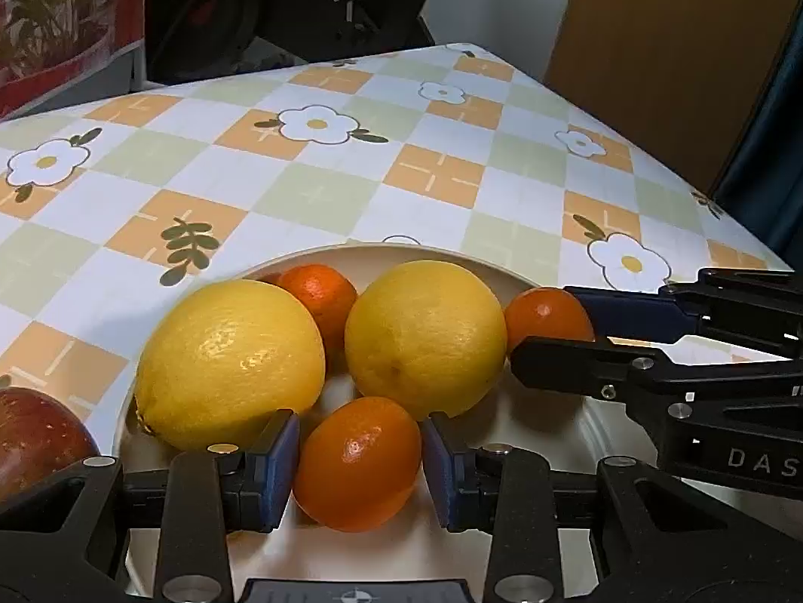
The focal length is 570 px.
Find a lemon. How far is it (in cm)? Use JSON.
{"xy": [237, 354], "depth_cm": 16.3}
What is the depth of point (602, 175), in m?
0.376
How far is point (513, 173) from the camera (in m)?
0.357
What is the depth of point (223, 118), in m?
0.366
